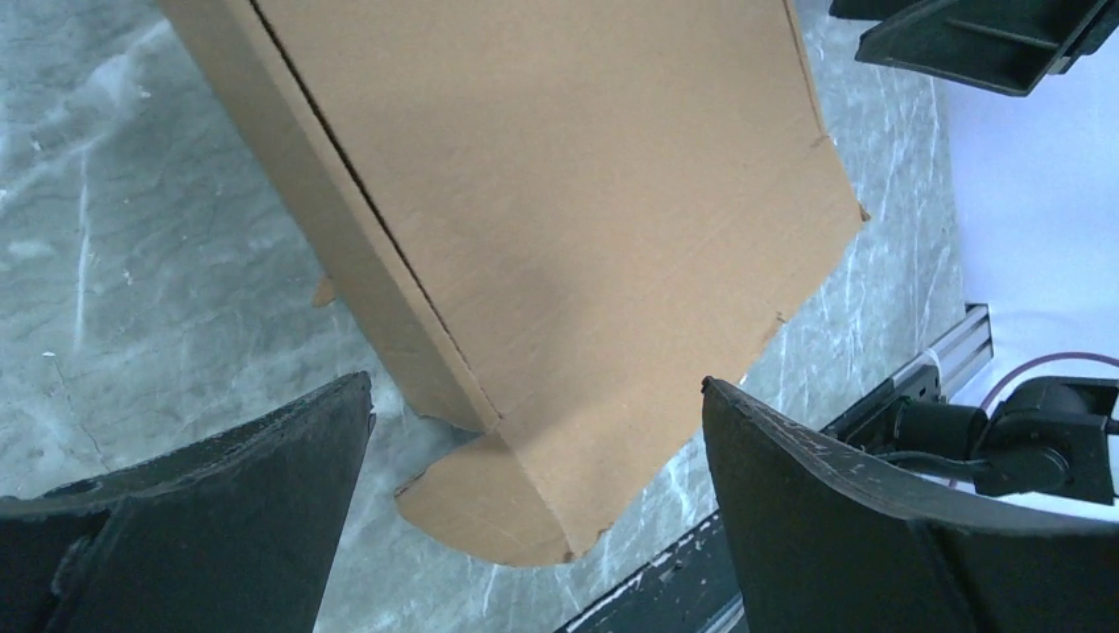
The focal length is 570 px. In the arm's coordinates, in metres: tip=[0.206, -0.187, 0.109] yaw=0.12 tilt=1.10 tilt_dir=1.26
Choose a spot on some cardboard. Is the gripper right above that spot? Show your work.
Cardboard: at (553, 168)
Spot straight below the gripper: (466, 381)
Offset right in the image ≈ 0.031 m
Offset up in the image ≈ 0.073 m
Image right, in the arm's axes = (cos(yaw), sin(yaw)) = (cos(0.12), sin(0.12)) = (0.993, 0.120)
Image up, in the arm's axes = (-sin(yaw), cos(yaw)) = (-0.120, 0.993)
Move = offset right · image right + offset up · image up = 0.031 · (0.993, 0.120) + 0.073 · (-0.120, 0.993) = (0.022, 0.076) m
Target = tip + move = (0.206, -0.187) + (0.022, 0.076) = (0.228, -0.111) m
Distance to move = √(0.022² + 0.076²) = 0.079 m
Lined up (within 0.02 m)? 0.079 ≥ 0.02, so no
